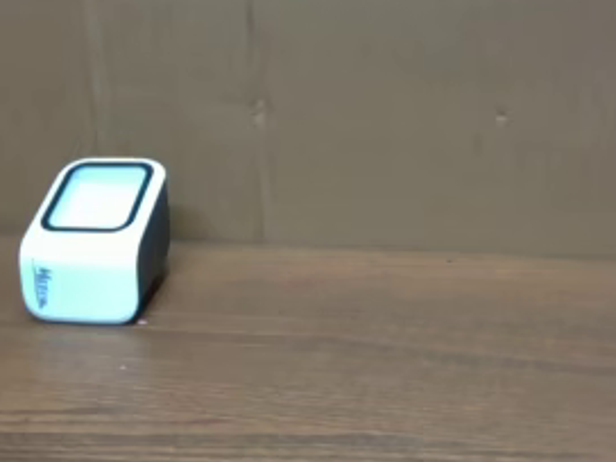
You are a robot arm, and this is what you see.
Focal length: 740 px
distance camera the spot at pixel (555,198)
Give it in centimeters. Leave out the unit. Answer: 59.1
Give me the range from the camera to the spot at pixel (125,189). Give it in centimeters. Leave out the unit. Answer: 55.2
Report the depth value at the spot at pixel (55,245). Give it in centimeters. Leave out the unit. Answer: 50.8
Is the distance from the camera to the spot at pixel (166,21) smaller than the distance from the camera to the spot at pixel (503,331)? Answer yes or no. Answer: No
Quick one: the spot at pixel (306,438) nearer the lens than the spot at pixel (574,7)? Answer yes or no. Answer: Yes
